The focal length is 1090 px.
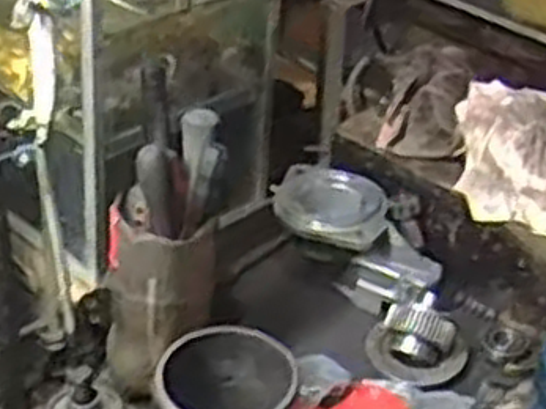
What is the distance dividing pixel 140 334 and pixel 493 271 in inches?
13.82

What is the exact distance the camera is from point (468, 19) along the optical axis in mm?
2170

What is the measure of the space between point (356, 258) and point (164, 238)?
248mm

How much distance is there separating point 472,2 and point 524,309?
48.58 inches

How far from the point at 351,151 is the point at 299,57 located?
4.555 feet

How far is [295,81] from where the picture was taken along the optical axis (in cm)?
145.1

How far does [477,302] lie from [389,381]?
0.14m

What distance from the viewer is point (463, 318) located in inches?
42.72

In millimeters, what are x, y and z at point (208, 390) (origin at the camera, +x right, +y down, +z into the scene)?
(-51, 149, 894)

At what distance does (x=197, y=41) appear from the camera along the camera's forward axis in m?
1.15

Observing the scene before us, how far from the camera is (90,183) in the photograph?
40.20 inches

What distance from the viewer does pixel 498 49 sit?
2.19 meters

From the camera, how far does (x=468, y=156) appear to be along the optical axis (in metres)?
1.06

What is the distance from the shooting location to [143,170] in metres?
0.84

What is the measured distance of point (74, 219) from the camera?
1.07m

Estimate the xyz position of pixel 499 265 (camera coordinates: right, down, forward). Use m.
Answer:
(0.218, 0.058, 1.043)

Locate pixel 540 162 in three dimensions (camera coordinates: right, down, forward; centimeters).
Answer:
(25.5, -3.9, 102.5)
